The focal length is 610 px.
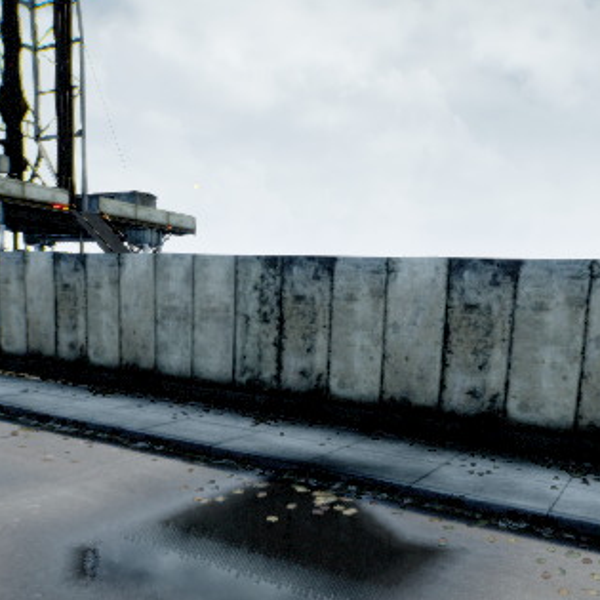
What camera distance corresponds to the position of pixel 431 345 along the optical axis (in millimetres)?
11336

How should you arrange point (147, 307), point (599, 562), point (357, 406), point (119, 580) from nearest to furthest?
1. point (119, 580)
2. point (599, 562)
3. point (357, 406)
4. point (147, 307)

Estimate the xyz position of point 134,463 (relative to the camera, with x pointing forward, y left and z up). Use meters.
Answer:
(9.76, 2.66, -2.69)

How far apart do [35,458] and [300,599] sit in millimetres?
6289

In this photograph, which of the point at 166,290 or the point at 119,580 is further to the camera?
the point at 166,290

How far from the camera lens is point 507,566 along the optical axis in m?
6.09

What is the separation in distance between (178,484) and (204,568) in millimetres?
2891

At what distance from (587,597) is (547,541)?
1.41 m

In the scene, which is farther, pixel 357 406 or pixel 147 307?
pixel 147 307

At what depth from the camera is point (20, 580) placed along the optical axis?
18.5 feet

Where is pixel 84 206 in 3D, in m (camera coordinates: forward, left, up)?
(36.16, 11.76, 4.78)

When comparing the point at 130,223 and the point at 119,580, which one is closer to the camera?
the point at 119,580

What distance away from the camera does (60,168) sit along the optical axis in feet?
111

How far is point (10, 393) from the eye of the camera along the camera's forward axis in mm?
14845

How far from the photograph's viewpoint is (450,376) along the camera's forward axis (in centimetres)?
1111

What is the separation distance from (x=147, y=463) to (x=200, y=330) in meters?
4.99

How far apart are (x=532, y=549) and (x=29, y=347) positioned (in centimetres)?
1528

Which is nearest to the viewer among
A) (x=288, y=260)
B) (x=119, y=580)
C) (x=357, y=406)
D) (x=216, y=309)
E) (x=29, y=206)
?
(x=119, y=580)

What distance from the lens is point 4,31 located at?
107 feet

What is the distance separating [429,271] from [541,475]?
4.25 m

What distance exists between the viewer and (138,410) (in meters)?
13.3

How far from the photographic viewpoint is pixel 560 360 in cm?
1006

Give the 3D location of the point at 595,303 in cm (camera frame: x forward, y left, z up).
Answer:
(982, -488, -10)
